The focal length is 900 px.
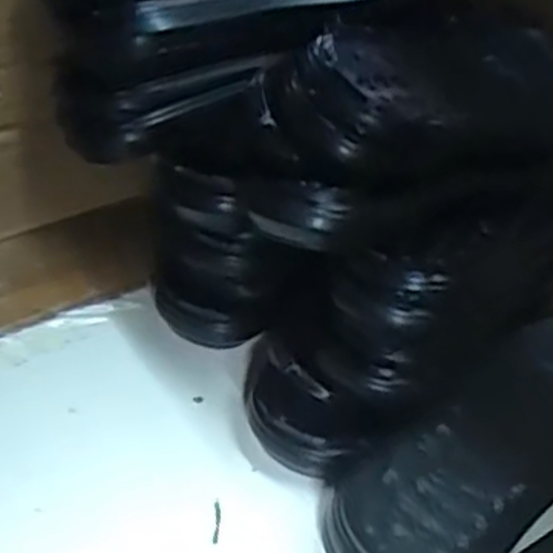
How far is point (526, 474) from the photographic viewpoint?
0.52m

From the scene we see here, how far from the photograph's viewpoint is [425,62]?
578mm

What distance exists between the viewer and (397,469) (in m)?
0.50

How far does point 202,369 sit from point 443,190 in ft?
0.66

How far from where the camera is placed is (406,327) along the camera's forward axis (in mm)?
503

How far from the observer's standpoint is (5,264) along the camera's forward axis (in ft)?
2.17

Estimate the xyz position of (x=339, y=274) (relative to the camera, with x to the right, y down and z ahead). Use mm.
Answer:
(37, -1, 527)

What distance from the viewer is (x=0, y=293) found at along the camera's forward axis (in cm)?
64.1

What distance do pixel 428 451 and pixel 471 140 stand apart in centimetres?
18.8

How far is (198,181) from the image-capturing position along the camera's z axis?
53.2cm

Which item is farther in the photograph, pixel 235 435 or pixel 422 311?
pixel 235 435

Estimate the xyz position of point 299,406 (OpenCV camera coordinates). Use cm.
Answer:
(1.4, 7.9, 55.0)

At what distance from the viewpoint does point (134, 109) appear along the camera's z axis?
60.2cm

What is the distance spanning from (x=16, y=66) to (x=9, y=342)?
0.21 meters

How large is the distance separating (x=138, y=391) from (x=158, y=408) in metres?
0.02

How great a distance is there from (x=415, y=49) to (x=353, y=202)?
0.521 feet

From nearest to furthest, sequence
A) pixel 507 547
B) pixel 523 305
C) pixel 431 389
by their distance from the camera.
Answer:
1. pixel 507 547
2. pixel 431 389
3. pixel 523 305

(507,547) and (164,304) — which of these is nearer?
(507,547)

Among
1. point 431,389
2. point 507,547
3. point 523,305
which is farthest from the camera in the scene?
point 523,305

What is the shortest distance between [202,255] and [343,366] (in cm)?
12.3

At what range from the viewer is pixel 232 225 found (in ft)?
1.82

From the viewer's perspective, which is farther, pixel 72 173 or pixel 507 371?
pixel 72 173

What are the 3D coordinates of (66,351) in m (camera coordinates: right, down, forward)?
(-0.142, 0.050, 0.610)
